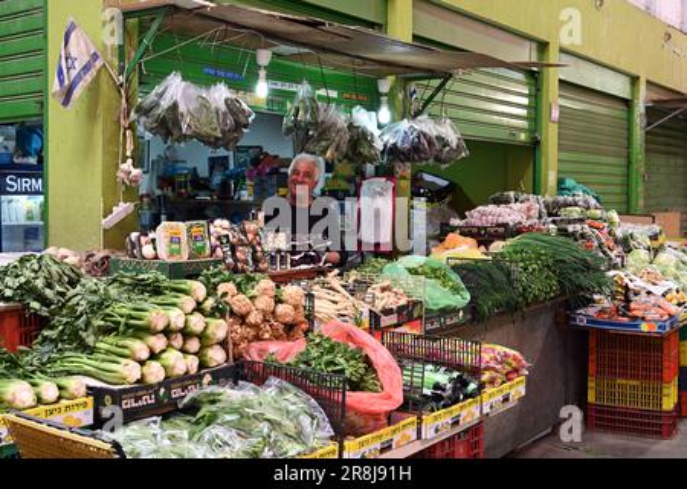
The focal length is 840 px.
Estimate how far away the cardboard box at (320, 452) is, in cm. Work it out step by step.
Edge pixels: (300, 455), (339, 455)
True size ≈ 14.8 cm
Size in pixels = 339 - 300 = 39 px
Depth = focal length · true size / size in pixels = 840 · 14.8 / 39 = 318.8 cm
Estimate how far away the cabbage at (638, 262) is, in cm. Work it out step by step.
Edge pixels: (626, 260), (651, 260)
True size ≈ 29.6 cm
Size in pixels = 651 - 626 = 25 px
Depth = focal length · true size / size in pixels = 840 · 29.6 / 25 = 994.6 cm
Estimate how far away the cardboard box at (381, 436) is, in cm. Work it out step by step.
Edge pixels: (342, 455), (418, 425)
True size ≈ 33.4 cm
Size in pixels = √((418 - 342)² + (455 - 425)²) = 82 px
Depth = focal length · true size / size in pixels = 840 · 33.4 / 82 = 342.1 cm
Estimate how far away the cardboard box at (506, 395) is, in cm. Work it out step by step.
Edge pixels: (481, 405), (525, 387)
True size ≈ 25.2 cm
Size in pixels = √((525 - 481)² + (405 - 387)²) = 48 px
Depth = focal length · true size / size in pixels = 840 · 25.2 / 48 = 441.0 cm
